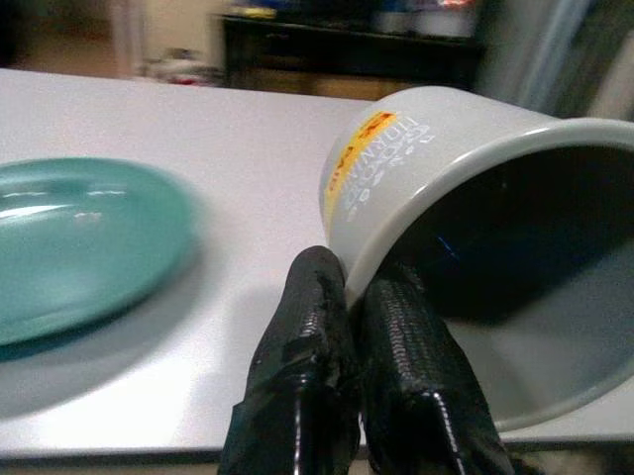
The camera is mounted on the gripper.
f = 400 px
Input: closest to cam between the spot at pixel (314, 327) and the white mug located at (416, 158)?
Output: The spot at pixel (314, 327) is nearer the lens.
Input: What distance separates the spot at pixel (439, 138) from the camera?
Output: It's 86 mm away.
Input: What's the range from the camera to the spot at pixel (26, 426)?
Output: Roughly 185 mm from the viewpoint.
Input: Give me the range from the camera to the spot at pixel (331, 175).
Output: Maybe 120 mm.
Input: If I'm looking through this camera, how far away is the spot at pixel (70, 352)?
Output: The spot at pixel (70, 352) sits about 216 mm away.
